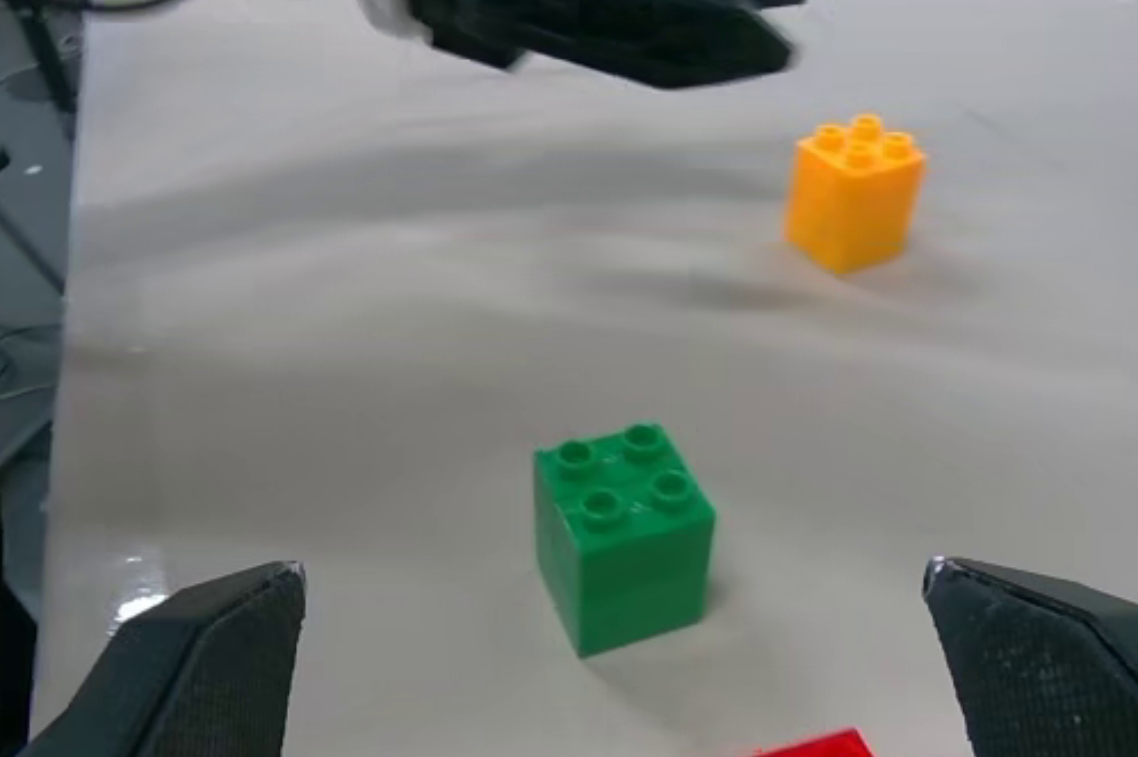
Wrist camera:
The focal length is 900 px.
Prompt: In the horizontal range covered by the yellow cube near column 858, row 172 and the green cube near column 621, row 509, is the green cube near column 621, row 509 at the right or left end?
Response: left

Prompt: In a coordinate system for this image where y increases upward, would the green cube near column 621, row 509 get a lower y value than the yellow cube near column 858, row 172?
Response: yes

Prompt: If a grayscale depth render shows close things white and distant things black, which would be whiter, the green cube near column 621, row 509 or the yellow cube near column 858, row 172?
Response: the green cube

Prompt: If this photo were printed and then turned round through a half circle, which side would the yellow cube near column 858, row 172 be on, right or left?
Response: left

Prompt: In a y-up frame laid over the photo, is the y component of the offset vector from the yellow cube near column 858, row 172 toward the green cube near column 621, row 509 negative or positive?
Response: negative

